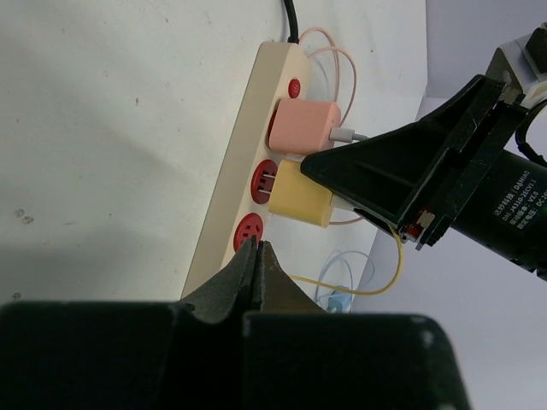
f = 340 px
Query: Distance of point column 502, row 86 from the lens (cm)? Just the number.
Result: 18.3
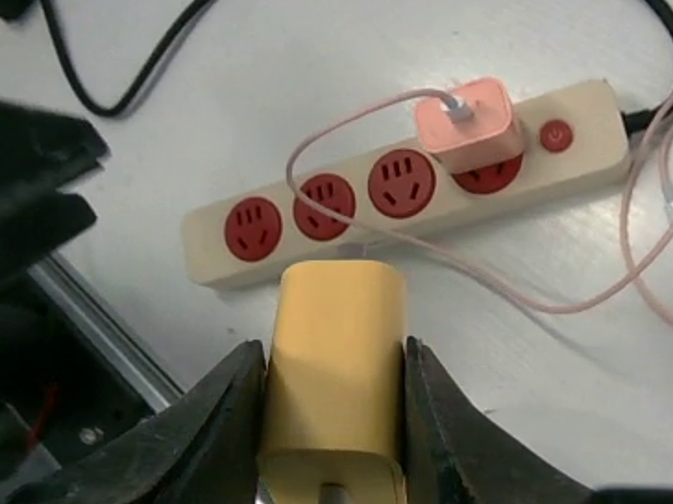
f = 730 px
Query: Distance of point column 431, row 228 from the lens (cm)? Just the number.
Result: 38.3
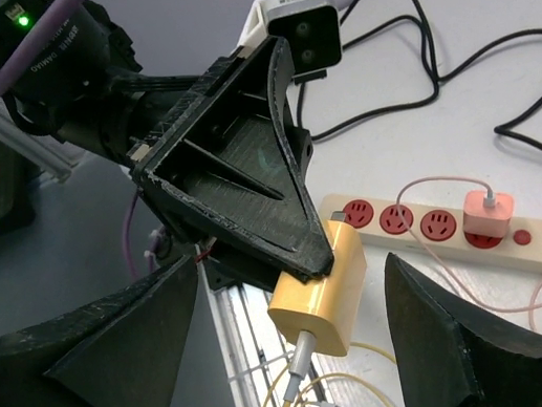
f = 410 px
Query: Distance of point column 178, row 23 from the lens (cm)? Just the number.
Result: 66.2
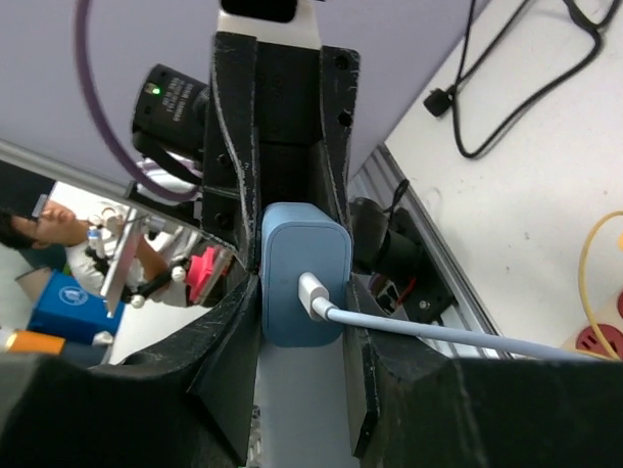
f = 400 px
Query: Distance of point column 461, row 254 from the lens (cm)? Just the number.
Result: 50.6
